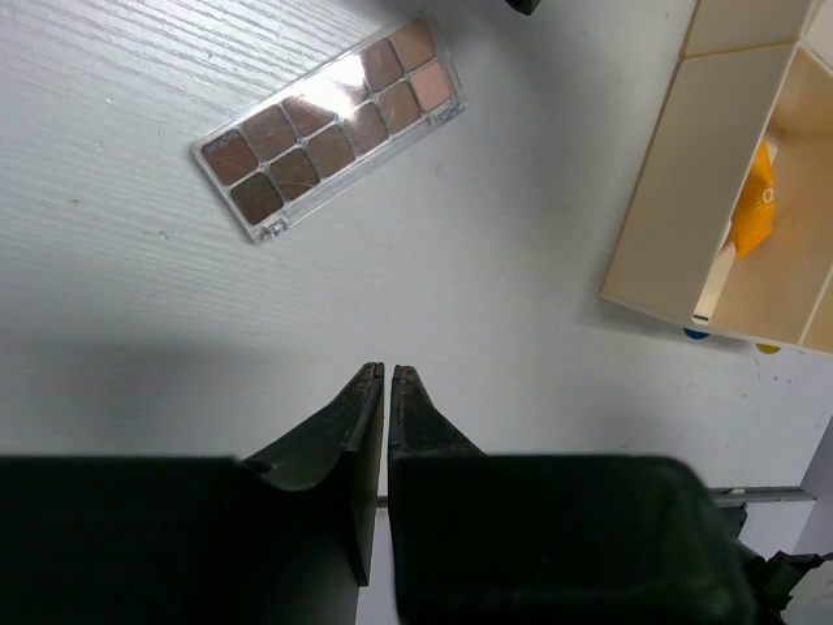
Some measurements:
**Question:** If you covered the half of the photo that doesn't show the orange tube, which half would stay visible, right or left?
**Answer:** Right

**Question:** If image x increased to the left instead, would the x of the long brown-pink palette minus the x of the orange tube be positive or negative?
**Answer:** Positive

